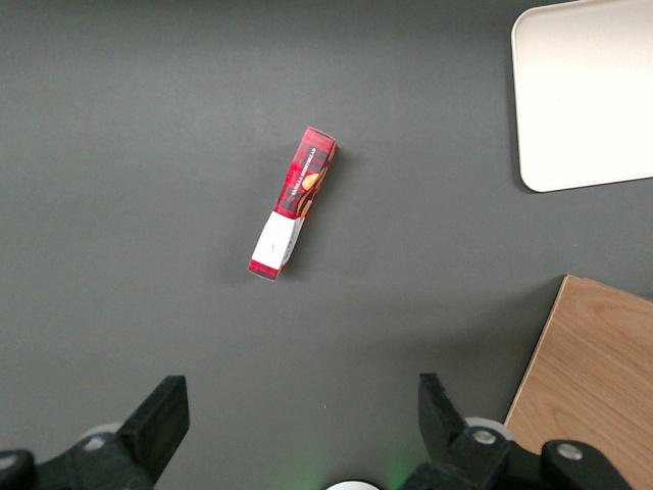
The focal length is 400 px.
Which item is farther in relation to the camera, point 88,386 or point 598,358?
point 88,386

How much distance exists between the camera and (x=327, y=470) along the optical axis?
0.701 m

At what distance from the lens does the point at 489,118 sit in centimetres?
60.3

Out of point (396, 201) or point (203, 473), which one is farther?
point (203, 473)

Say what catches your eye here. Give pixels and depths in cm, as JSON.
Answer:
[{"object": "wooden cabinet", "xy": [597, 378], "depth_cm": 50.8}, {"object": "tray", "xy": [588, 101], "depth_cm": 59.2}, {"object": "box", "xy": [294, 200], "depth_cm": 52.4}]

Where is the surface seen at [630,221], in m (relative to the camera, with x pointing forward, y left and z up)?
(0.619, -0.474, 0.046)

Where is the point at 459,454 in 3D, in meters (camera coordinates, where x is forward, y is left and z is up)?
(0.096, -0.032, -0.050)

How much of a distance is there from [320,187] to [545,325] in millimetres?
431

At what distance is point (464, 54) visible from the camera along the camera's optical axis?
0.590 meters

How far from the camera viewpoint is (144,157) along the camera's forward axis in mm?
626

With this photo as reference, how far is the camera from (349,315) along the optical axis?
2.153 feet

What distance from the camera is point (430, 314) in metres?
0.652

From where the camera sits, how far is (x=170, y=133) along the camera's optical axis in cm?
61.9

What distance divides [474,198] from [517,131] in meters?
0.119

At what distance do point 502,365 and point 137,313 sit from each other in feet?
2.039

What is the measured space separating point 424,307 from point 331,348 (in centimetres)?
17.0

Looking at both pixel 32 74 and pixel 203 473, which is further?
pixel 203 473

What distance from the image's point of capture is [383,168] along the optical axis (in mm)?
619
